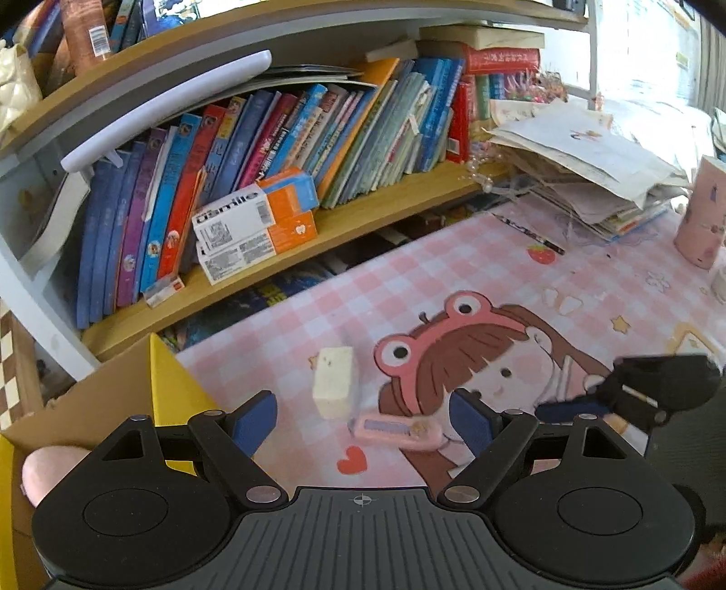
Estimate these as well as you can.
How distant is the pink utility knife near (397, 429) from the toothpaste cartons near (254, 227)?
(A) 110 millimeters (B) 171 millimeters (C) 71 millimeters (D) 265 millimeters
D
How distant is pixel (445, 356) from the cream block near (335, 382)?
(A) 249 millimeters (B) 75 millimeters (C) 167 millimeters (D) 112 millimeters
D
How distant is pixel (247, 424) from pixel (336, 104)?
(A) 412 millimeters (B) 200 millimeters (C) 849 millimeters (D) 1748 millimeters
A
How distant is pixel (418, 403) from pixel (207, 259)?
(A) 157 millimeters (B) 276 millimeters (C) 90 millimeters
B
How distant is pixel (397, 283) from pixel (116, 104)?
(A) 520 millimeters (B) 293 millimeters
A
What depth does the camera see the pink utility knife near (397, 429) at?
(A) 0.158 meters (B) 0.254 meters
B
